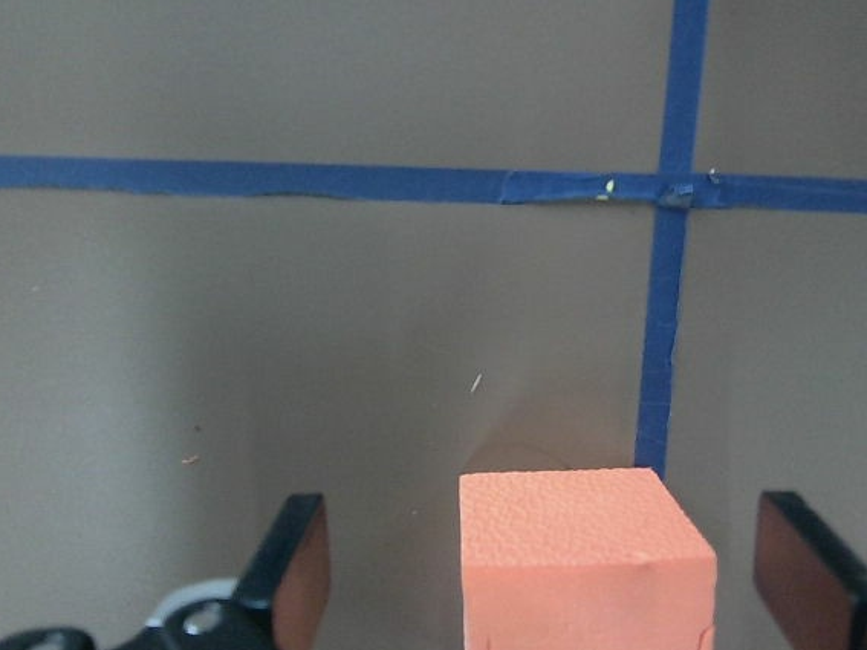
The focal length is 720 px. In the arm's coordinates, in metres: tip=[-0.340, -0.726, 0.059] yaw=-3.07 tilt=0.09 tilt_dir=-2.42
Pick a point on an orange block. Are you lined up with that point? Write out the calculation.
Orange block: pixel (589, 572)
Where the gripper would land: (515, 438)
Error right in the picture ≈ 0.011 m
Error up in the picture ≈ -0.015 m
Picture right, in the arm's axes = (cos(yaw), sin(yaw)) = (cos(-3.07), sin(-3.07)) = (-0.997, -0.072)
Picture up, in the arm's axes = (-sin(yaw), cos(yaw)) = (0.072, -0.997)
Move = error right × picture right + error up × picture up = 0.011 × (-0.997, -0.072) + (-0.015) × (0.072, -0.997) = (-0.012, 0.014) m
New position = tip + move = (-0.340, -0.726) + (-0.012, 0.014) = (-0.352, -0.712) m
Length of the move = √((-0.012)² + 0.014²) = 0.018 m
Lined up (within 0.02 m)? 0.018 < 0.02, so yes
